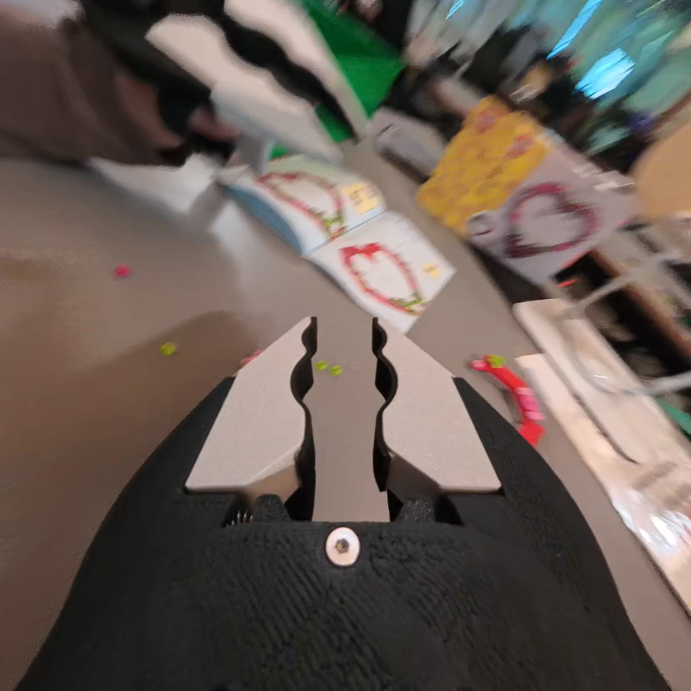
the open booklet seen at (374, 258) observed depth: 0.31 meters
the point at (47, 484) observed depth: 0.13 meters
the point at (491, 75) observed depth: 3.14 meters
the point at (516, 70) observed depth: 2.78 meters
the point at (83, 124) observed depth: 0.20 meters
the point at (163, 392) observed depth: 0.17 meters
viewer distance to the point at (352, 306): 0.27 meters
